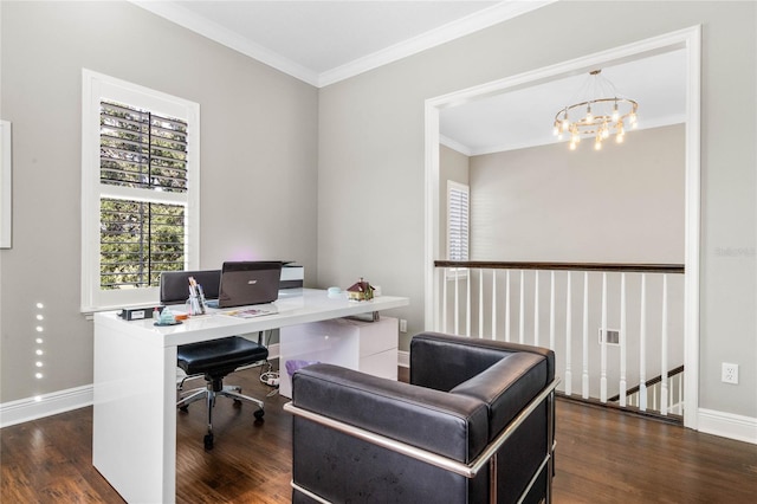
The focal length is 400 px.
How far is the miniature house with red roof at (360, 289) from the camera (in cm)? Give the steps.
Opposite edges: (346, 290), (375, 290)
Actual size ≈ 19.9 cm
Apparent size = 375 − 346 = 29 px
Distance from the camera = focal length × actual size ÷ apparent size = 400 × 19.9 ÷ 29 = 274.5 cm
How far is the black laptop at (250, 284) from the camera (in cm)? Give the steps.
Opposite edges: (220, 283), (280, 283)
Actual size ≈ 34.7 cm
Apparent size = 280 − 220 = 60 px
Distance from the camera = focal length × actual size ÷ apparent size = 400 × 34.7 ÷ 60 = 231.3 cm
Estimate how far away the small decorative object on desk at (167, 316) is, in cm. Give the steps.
Opposite edges: (154, 321), (181, 321)
Actual size ≈ 11.7 cm
Apparent size = 181 − 154 = 27 px
Distance from the camera = focal length × actual size ÷ apparent size = 400 × 11.7 ÷ 27 = 173.3 cm
